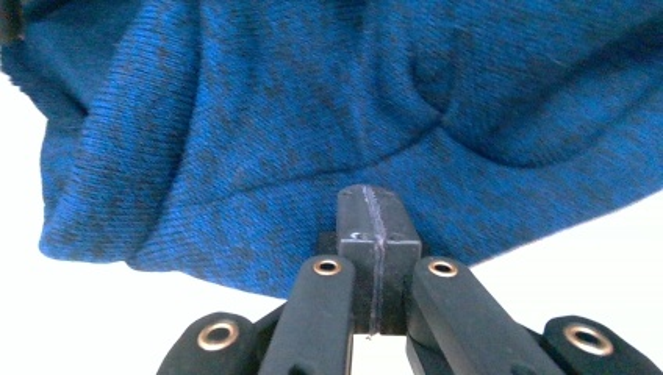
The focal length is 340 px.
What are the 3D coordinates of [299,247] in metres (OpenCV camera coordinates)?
(-0.010, 0.019, 0.108)

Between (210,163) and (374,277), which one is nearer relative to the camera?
(374,277)

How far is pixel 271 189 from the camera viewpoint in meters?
0.129

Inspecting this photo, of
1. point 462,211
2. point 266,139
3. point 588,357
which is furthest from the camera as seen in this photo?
point 266,139

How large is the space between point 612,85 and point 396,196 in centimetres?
9.2

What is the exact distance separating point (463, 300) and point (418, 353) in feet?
0.058

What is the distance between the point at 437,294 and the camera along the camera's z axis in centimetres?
6.4

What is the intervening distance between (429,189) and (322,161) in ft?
0.126

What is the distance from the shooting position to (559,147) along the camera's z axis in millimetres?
124

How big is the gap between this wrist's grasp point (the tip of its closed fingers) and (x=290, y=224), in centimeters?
2.4

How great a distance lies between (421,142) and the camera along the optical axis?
12.6 centimetres

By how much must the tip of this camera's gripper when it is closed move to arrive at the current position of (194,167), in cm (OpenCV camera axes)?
(-5.5, -1.3, 0.3)

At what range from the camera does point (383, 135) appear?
130mm

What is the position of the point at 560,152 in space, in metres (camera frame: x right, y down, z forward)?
(0.085, -0.013, 0.125)

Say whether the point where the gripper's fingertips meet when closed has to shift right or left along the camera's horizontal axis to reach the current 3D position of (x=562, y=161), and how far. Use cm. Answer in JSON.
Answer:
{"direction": "right", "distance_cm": 7.7}

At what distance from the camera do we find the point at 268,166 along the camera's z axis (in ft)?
0.421

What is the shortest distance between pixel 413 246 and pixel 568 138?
87 millimetres

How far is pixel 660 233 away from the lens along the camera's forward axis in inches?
5.09

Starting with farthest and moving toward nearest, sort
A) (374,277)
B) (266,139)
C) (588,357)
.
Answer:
(266,139)
(374,277)
(588,357)

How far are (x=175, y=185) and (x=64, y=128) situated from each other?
2.85 inches

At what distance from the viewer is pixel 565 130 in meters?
0.123

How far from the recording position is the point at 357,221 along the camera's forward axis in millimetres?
86

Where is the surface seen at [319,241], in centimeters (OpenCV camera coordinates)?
(-0.3, 1.5, 9.4)

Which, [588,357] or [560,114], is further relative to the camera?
[560,114]

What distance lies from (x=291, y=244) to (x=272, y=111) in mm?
51

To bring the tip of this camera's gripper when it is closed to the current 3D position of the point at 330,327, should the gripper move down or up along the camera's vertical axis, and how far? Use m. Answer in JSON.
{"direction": "down", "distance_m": 0.017}
